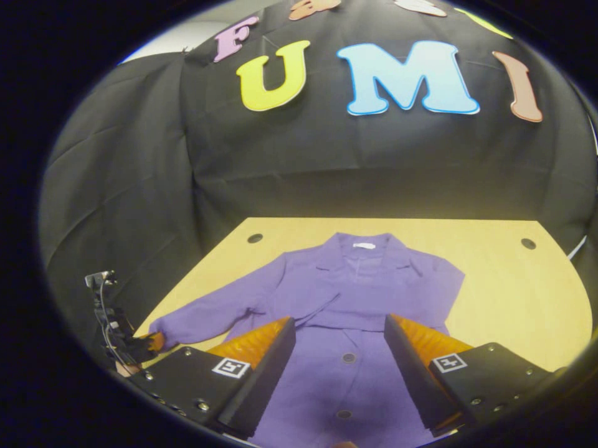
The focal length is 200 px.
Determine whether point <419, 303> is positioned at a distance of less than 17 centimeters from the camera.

no

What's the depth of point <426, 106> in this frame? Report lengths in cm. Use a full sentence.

The depth of point <426, 106> is 34.0 centimeters.

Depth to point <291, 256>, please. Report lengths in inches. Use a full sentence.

Point <291, 256> has a depth from the camera of 19.3 inches.

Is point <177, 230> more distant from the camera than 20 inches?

yes

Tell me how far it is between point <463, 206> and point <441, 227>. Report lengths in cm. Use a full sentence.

The vector from point <463, 206> to point <441, 227> has a length of 10.8 centimeters.

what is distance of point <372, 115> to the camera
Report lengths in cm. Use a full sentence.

From the lens, point <372, 115> is about 43.3 centimeters away.

